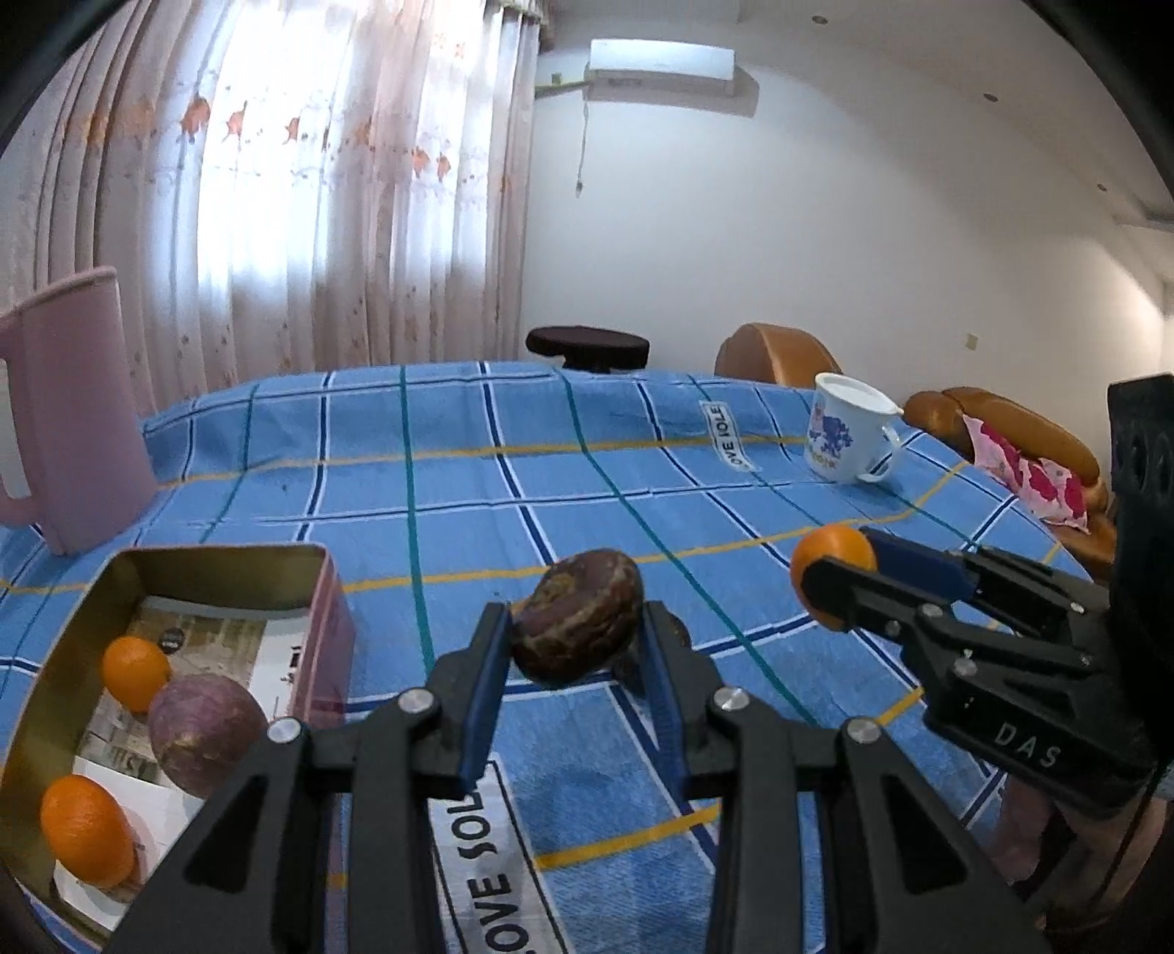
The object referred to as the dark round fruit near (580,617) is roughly 1.6 inches long.
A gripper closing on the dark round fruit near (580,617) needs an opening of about 1.1 inches.
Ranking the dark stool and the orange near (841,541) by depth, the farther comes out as the dark stool.
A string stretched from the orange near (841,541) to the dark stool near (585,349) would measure 77.3 inches.
